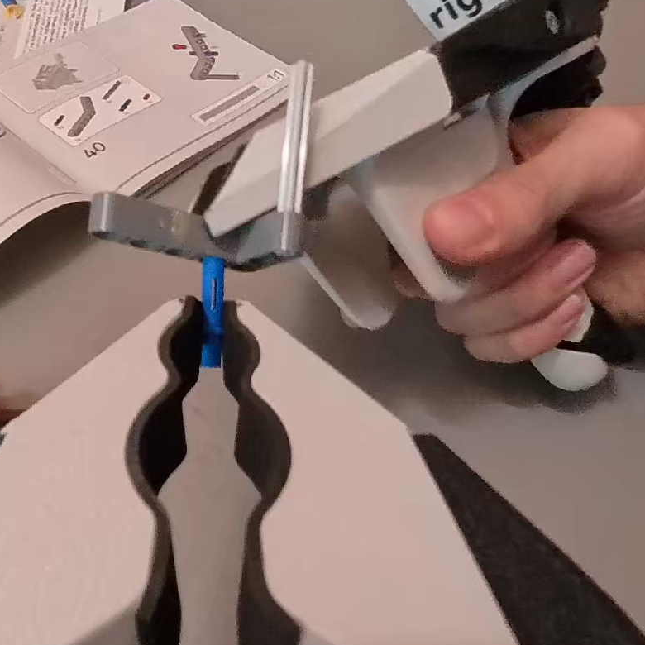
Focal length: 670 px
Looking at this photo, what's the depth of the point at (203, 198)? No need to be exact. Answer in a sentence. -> From the look of it, the point at (203, 198) is 15 centimeters from the camera.
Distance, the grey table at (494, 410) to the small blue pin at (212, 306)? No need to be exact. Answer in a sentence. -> The real-world distance between the grey table at (494, 410) and the small blue pin at (212, 306) is approximately 14 centimeters.
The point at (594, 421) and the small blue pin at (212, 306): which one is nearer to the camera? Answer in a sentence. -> Weighing the point at (594, 421) against the small blue pin at (212, 306) for camera distance, the nearer is the small blue pin at (212, 306).
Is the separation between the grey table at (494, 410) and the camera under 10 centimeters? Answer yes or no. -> No
